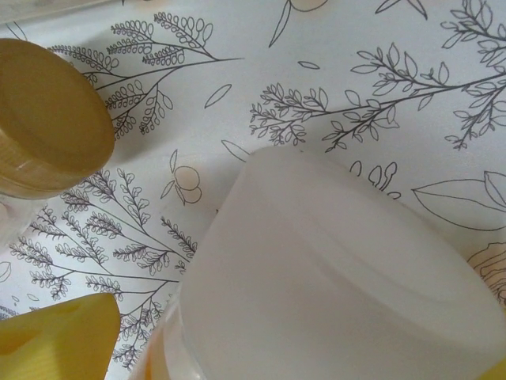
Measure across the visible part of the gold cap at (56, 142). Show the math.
Real size ≈ 3.9 cm
Endpoints: (56, 56), (56, 194)
Size in pixels = 194 − 56 = 138 px
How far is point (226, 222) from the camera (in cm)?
10.2
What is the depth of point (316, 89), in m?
0.09
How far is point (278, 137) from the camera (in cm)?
9.3
